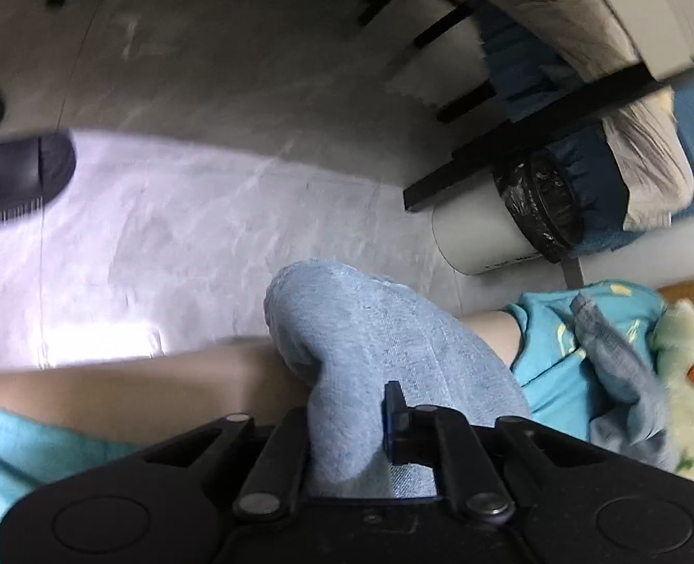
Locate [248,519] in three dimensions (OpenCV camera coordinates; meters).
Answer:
(-0.017, 0.039, 0.054)

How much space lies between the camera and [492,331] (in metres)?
0.29

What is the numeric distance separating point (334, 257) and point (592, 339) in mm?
436

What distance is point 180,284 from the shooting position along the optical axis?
494 mm

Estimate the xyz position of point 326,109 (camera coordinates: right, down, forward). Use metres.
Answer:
(-0.045, -0.348, 0.723)

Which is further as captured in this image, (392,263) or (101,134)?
(392,263)

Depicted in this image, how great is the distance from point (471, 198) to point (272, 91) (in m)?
0.43

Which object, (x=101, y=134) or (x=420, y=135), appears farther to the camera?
(x=420, y=135)

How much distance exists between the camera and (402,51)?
3.066ft

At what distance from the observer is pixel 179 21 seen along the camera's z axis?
57.1 centimetres

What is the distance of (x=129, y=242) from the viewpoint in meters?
0.47

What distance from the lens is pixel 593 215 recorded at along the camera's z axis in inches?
26.18

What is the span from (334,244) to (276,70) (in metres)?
0.38

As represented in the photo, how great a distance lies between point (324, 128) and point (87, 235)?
470 millimetres

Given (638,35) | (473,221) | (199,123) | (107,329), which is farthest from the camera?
(473,221)

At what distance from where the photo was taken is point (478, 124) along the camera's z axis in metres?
1.04

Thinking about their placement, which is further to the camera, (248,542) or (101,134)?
(101,134)

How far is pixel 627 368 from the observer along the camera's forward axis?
26.5 cm

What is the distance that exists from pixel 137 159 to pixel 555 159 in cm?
76.9

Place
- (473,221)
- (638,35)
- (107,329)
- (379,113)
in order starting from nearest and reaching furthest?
(638,35)
(107,329)
(473,221)
(379,113)

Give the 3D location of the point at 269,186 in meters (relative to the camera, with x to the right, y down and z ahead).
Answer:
(-0.127, -0.156, 0.611)

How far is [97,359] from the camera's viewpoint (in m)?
0.41

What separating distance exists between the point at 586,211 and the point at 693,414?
1.521ft
